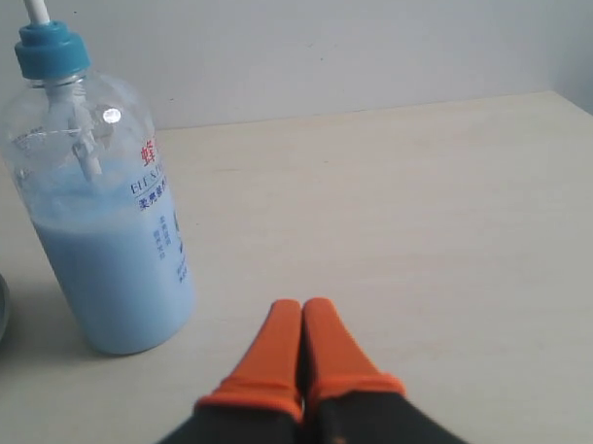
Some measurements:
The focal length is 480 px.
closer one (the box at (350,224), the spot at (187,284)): no box in view
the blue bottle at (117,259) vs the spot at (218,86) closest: the blue bottle at (117,259)
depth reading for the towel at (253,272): no towel in this image
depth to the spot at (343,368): 9 centimeters
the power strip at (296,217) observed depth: not in the image
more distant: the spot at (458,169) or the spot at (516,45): the spot at (516,45)
